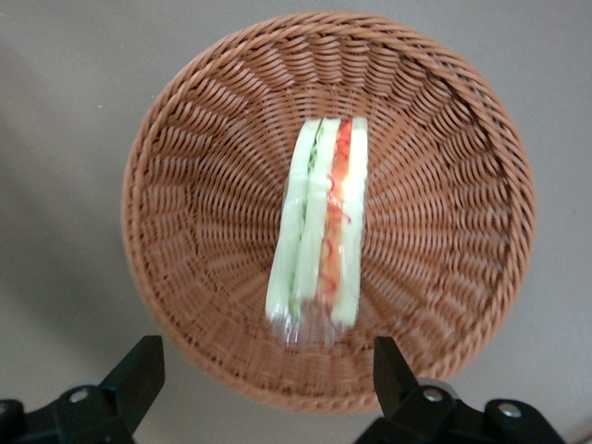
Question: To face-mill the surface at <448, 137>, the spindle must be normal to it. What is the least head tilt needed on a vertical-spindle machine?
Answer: 55°.

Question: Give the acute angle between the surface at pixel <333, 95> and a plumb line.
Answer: 71°.

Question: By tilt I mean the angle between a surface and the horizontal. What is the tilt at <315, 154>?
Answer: 46°.

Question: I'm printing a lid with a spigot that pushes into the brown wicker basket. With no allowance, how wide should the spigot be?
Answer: 10.8 inches.

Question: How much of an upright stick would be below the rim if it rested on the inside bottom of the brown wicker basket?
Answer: 1.9 inches.

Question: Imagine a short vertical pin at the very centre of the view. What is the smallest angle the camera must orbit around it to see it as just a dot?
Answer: 13°.

